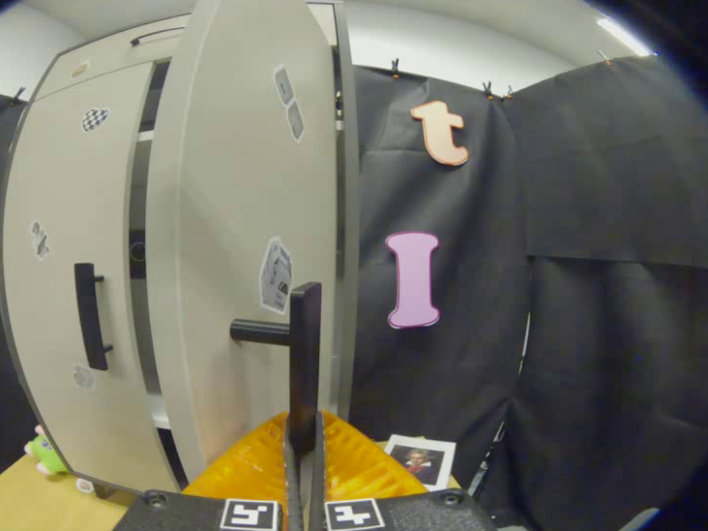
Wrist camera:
Query: Find the depth of the surface at (138, 91). I need it in cm. Roughly is fine.
Result: ~28 cm.
Query: Is the surface at (175, 145) at a shallower depth than the surface at (68, 397)? (yes/no)
Result: Yes.
Query: How much further away from here is the surface at (503, 347) than the surface at (165, 189) in cm? Roughly is fine.
Result: ~89 cm.
Query: Compute the depth of the surface at (477, 181) in camera coordinates. I need it in cm. Roughly is fine.
Result: ~96 cm.
Query: Now find how far the surface at (495, 483) is from the surface at (503, 347). I need it in cm. Roughly is fine.
Result: ~78 cm.
Query: What's the depth to the surface at (495, 483) in cm? Roughly is fine.
Result: ~99 cm.
Query: I need the actual distance from the surface at (68, 397) to the surface at (175, 145), not the on-screen one. I need it in cm. Roughly is fine.
Result: ~48 cm.
